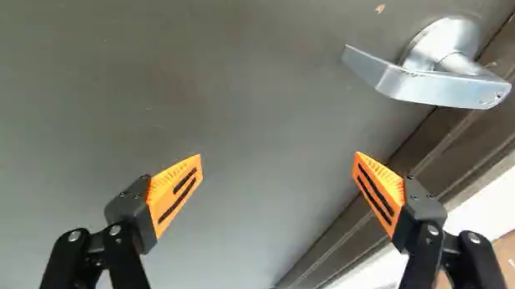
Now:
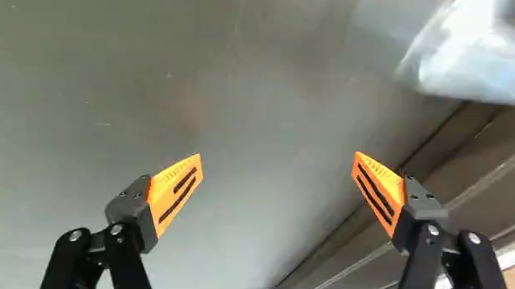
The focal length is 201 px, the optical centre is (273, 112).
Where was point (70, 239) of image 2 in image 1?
on the gripper
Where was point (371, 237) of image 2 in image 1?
[360, 205]
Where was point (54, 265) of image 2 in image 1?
on the gripper
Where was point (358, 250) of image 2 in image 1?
[351, 219]
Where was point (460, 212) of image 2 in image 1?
[423, 172]
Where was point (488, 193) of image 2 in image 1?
[441, 156]
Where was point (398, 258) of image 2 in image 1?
hidden
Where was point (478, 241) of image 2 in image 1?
on the gripper
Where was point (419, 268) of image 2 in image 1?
on the gripper
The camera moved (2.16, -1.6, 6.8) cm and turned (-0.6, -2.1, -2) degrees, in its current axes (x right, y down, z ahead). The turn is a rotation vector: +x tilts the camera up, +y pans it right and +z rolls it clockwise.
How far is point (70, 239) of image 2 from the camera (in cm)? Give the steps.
In image 1: it moves with the camera, so can't triangulate
Estimated depth ≈ 9.8 cm
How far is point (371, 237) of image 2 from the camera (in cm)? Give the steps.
In image 1: (360, 205)
Lens distortion: small
With the camera's turn undone = (360, 205) rotated by (0.6, 2.1, 2) degrees = (365, 207)
Disparity in y = 207 - 237 = -30 px
Pixels from centre = 207 - 112 = 95 px
Depth = (focal length * move down - pixels from centre * move ahead) / disparity = (201 * (-1.6) - 95 * 6.8) / (-30) = (-321.6 - 646) / (-30) = -967.6 / (-30) = 32.3 cm
